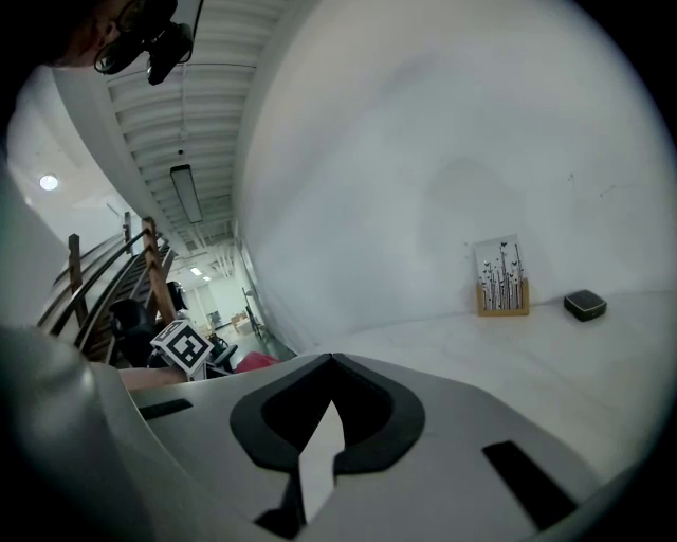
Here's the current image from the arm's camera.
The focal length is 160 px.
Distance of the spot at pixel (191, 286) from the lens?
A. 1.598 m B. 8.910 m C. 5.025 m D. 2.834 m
D
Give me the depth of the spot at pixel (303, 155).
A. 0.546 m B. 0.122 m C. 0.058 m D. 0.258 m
A
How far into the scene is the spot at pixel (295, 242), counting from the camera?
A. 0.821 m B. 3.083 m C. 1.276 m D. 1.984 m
A
